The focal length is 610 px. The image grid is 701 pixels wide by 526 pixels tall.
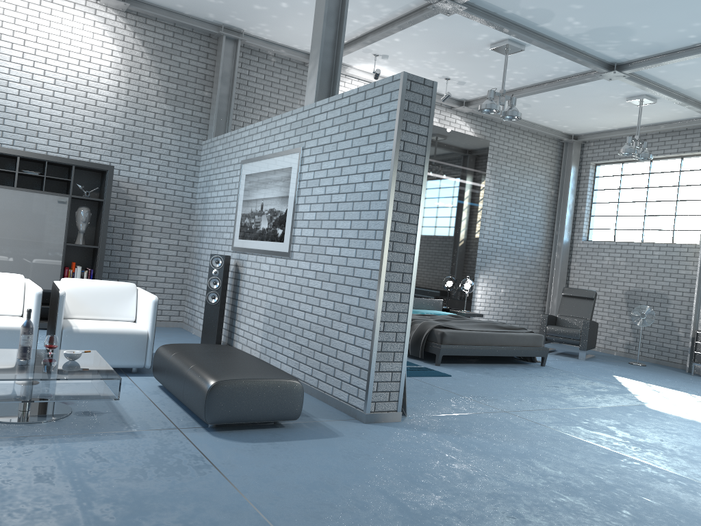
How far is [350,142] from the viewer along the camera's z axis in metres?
4.82

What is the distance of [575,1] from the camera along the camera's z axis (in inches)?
243

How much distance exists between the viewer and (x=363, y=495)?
295 cm

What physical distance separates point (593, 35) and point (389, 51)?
2588mm

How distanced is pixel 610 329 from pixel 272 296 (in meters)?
7.45

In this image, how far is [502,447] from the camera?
406 centimetres

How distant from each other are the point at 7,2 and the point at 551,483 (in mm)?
7367

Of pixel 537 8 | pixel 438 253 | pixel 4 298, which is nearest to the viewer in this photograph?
pixel 4 298

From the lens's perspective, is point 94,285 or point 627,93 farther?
point 627,93

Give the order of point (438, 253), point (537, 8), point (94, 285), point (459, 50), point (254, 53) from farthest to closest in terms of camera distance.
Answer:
point (438, 253)
point (254, 53)
point (459, 50)
point (537, 8)
point (94, 285)

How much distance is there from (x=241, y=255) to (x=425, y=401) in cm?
258

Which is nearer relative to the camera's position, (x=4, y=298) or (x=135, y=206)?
(x=4, y=298)

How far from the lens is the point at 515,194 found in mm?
11240

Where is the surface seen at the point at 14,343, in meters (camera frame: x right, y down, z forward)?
(-2.53, 0.60, 4.56)

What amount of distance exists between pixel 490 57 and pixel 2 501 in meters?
7.39

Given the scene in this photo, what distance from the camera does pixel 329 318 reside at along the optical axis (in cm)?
484

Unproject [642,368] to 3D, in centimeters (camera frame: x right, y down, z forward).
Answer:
(446, 161, 927)

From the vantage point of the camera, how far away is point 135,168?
768cm

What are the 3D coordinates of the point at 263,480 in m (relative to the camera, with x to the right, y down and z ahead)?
(-0.43, 1.08, 3.01)

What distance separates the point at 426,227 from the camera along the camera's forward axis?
10.00 meters

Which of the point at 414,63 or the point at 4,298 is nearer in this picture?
the point at 4,298

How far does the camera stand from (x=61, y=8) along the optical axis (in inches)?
281

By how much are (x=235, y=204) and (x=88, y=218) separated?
1.73 metres
